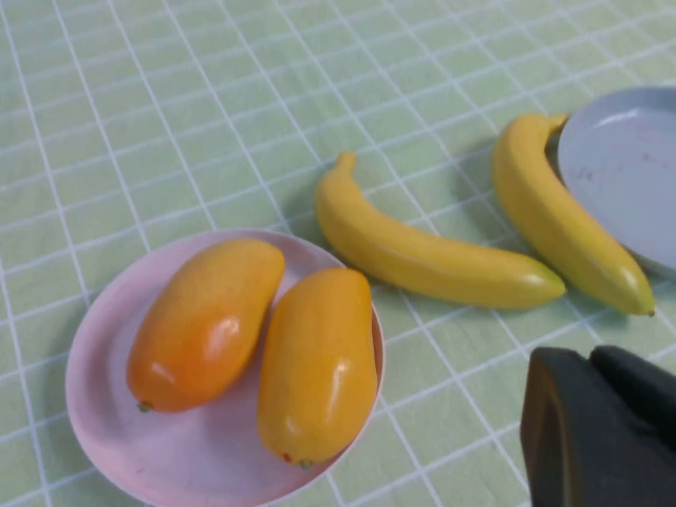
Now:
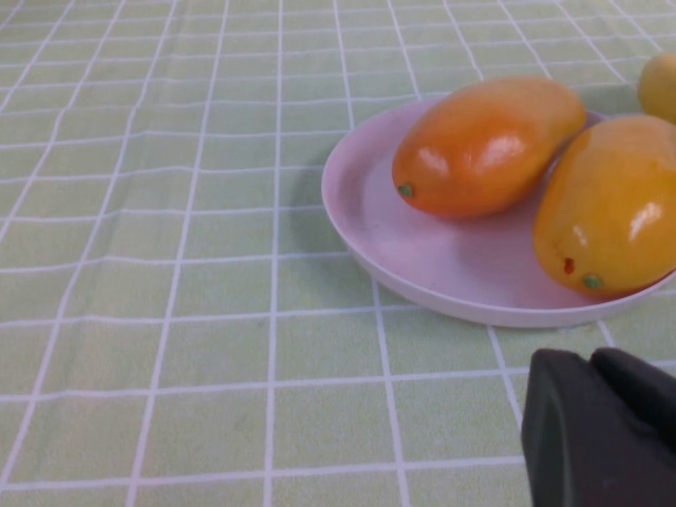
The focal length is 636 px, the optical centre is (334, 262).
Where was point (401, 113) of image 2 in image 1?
[126, 277]
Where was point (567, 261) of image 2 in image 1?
[285, 455]
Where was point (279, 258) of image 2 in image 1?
[50, 488]
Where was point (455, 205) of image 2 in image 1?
[191, 404]
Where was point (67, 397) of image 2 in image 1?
out of view
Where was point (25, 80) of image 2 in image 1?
out of view
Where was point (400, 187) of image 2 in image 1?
[138, 405]
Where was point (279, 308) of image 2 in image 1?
out of view
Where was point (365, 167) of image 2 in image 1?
[107, 347]
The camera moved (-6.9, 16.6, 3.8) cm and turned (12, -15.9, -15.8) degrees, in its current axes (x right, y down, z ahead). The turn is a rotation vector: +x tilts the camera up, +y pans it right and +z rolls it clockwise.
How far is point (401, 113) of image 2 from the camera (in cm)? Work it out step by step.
Same point in image 1: (126, 277)
Lens distortion: small
Without the rotation = (126, 277) rotated by (-12, 15.9, 15.8) degrees = (291, 376)
Parallax in y = 376 − 113 = 263 px
Pixels from centre = 376 − 262 = 114 px
Depth = (focal length × move down − pixels from centre × move ahead) / parallax = (636 × 16.6 − 114 × 3.8) / 263 = (10557.6 − 433.2) / 263 = 10124.4 / 263 = 38.5 cm
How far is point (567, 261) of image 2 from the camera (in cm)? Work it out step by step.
Same point in image 1: (285, 455)
Lens distortion: small
Without the rotation = (285, 455) rotated by (-12, 15.9, 15.8) degrees = (389, 615)
Parallax in y = 615 − 261 = 354 px
Pixels from centre = 615 − 262 = 353 px
Depth = (focal length × move down − pixels from centre × move ahead) / parallax = (636 × 16.6 − 353 × 3.8) / 354 = (10557.6 − 1341.4) / 354 = 9216.2 / 354 = 26.0 cm
